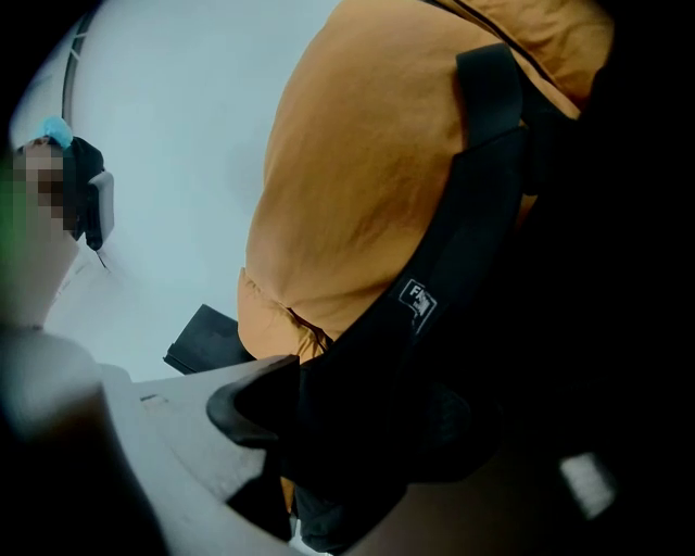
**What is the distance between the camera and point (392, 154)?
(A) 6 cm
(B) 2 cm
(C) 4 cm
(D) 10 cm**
D

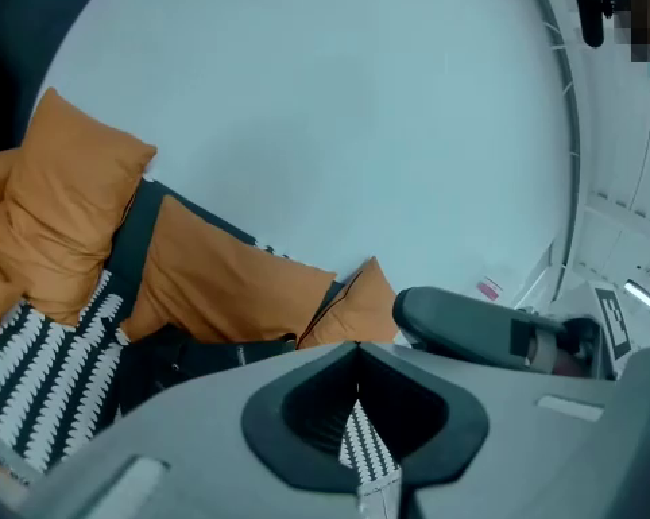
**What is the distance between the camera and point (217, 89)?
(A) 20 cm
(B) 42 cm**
B

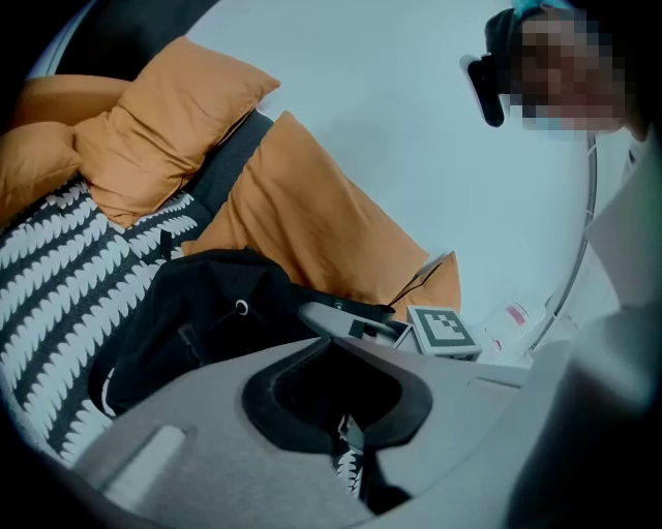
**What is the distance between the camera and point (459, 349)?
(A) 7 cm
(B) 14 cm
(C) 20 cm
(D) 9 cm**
D

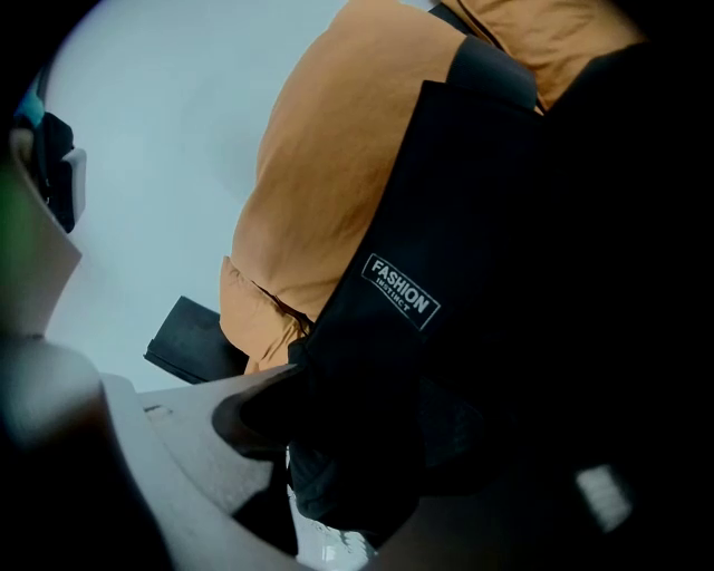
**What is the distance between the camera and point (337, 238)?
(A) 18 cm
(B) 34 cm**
A

